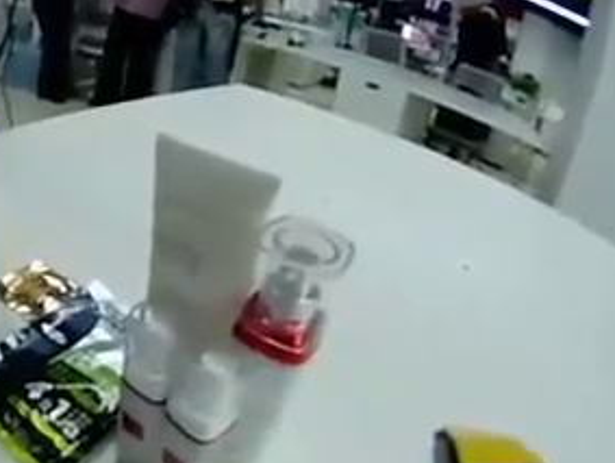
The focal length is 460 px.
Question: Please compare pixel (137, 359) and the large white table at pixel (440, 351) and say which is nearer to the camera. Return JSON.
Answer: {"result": "pixel (137, 359)"}

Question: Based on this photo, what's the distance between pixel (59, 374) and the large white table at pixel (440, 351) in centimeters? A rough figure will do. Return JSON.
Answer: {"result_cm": 34}

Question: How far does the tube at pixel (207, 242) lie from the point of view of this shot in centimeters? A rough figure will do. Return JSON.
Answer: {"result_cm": 19}

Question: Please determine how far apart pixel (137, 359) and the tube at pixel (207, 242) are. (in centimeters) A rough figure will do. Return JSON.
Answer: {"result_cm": 6}

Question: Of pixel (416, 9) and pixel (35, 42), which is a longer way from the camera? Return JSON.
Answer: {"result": "pixel (416, 9)"}

